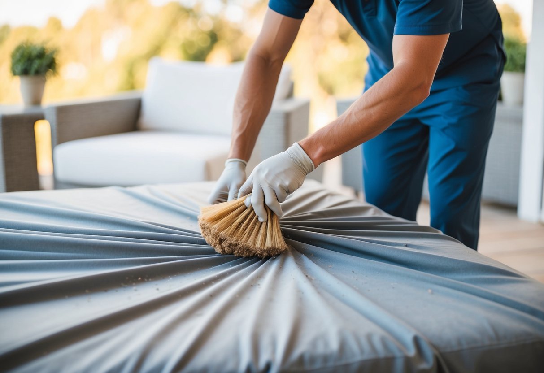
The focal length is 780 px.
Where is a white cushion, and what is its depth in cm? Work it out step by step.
Pixel: (141, 158)
Edge pixels: (55, 163), (228, 152)
Size in the image = √((228 − 55)² + (163 − 152)²) = 173 px
Actual size ≈ 58.3 cm
Distance from the camera = focal length × actual size ÷ size in the image = 780 × 58.3 ÷ 173 = 262.9 cm
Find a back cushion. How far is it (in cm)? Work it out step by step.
Pixel: (194, 96)
Edge pixels: (142, 102), (289, 84)
Size in the image = √((289 − 142)² + (102 − 84)²) = 148 px
Actual size ≈ 56.0 cm
Distance from the camera = focal length × actual size ÷ size in the image = 780 × 56.0 ÷ 148 = 295.1 cm
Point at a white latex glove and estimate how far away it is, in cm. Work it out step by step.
Pixel: (276, 180)
Edge pixels: (247, 206), (305, 151)
Size in the image = √((305 − 247)² + (206 − 151)²) = 80 px
Actual size ≈ 17.0 cm
Distance from the camera = focal length × actual size ÷ size in the image = 780 × 17.0 ÷ 80 = 165.8 cm
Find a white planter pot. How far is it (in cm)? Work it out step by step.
Pixel: (512, 87)
Edge pixels: (512, 72), (512, 105)
Size in the image = 105 − 72 = 33 px
Actual size ≈ 12.3 cm
Distance from the camera = focal length × actual size ÷ size in the image = 780 × 12.3 ÷ 33 = 290.7 cm
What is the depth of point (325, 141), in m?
1.668
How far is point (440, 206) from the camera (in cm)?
189.0
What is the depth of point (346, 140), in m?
1.660
